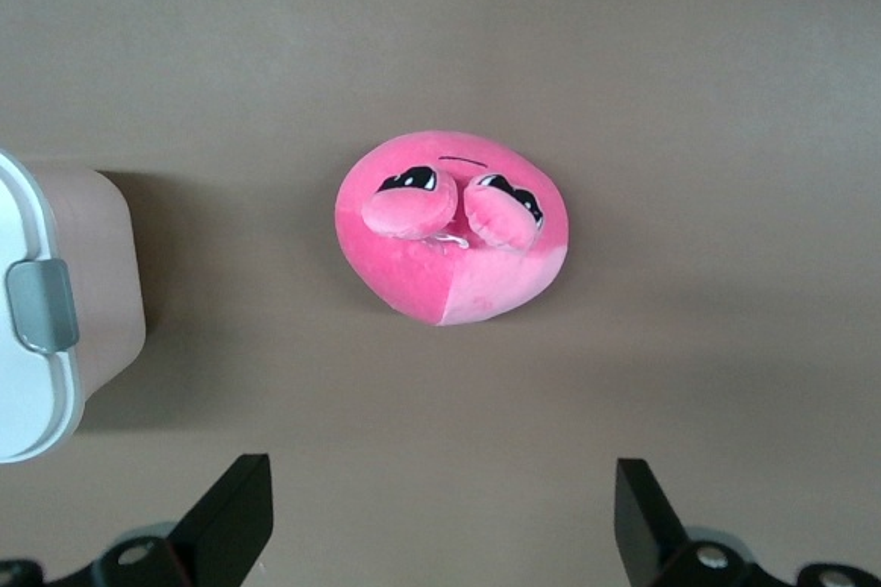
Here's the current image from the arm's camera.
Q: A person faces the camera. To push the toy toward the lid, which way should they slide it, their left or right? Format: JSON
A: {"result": "right"}
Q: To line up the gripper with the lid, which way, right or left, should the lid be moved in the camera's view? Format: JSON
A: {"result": "right"}
